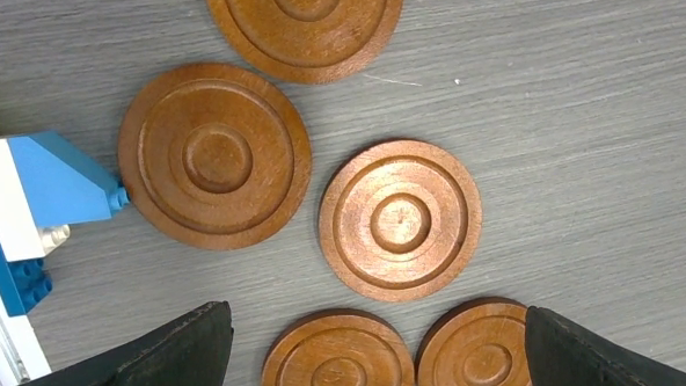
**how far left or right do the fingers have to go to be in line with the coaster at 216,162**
0.098 m to the left or so.

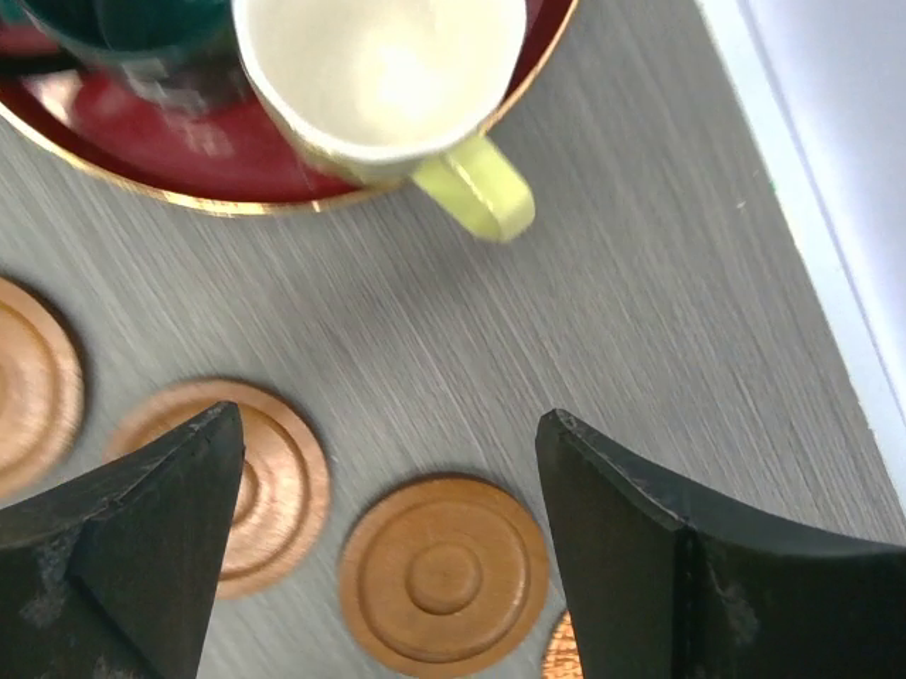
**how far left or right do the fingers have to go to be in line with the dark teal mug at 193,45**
0.064 m to the left or so.

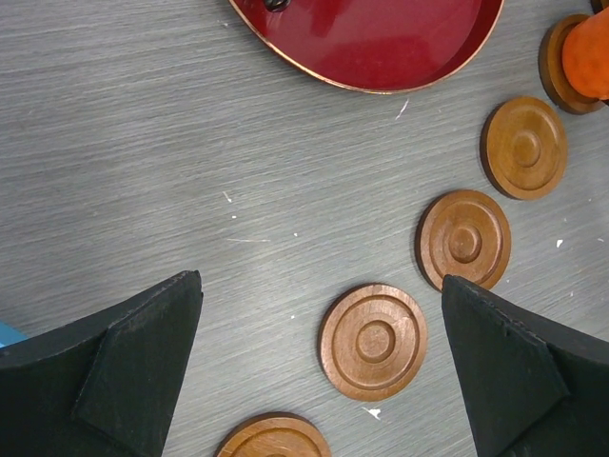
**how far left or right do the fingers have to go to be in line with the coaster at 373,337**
0.046 m to the right or so.

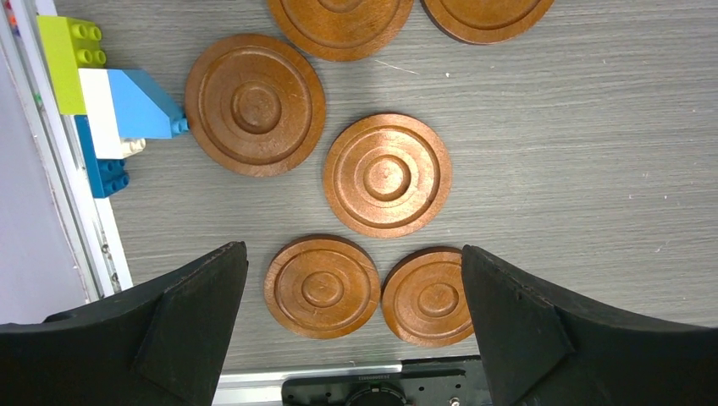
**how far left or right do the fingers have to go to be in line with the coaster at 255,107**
0.080 m to the left or so.

